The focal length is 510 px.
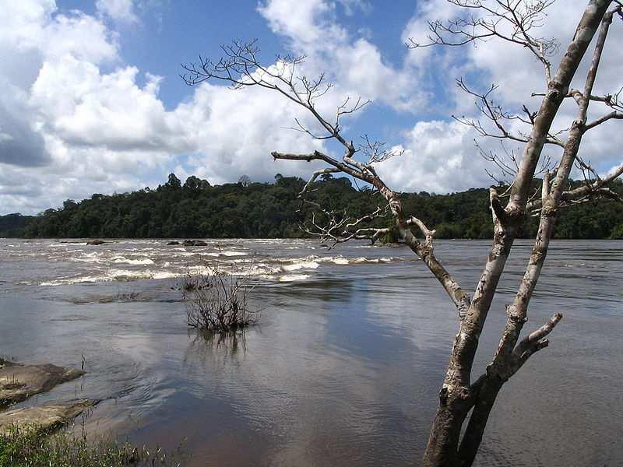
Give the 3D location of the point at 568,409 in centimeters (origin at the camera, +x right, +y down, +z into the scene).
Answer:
(364, 249, 727)

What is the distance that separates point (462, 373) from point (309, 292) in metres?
16.0

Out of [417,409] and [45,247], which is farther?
[45,247]

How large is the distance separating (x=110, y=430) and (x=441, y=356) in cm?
625

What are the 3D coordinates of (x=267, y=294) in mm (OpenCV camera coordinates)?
(-1641, 2280, 19109)

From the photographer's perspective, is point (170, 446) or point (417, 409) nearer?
point (170, 446)

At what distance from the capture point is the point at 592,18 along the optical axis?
3873 mm

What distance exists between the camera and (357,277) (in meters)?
27.4

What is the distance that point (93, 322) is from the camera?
43.6 ft

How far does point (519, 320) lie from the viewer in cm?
422

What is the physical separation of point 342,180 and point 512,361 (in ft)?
9.76

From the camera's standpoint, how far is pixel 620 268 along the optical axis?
32656mm

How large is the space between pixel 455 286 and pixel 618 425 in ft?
12.9

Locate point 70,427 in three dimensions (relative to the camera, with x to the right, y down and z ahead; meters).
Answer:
(-2.94, 2.37, 6.24)

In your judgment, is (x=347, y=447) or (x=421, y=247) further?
(x=347, y=447)

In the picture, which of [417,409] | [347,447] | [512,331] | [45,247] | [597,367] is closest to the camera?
[512,331]

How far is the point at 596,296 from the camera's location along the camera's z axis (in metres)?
19.3

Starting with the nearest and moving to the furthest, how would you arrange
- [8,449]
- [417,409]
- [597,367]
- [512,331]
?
1. [512,331]
2. [8,449]
3. [417,409]
4. [597,367]

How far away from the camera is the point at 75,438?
19.2ft

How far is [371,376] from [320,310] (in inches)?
276

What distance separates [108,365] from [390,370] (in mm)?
5046

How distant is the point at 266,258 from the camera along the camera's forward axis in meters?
42.1

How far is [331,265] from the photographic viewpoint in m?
36.9
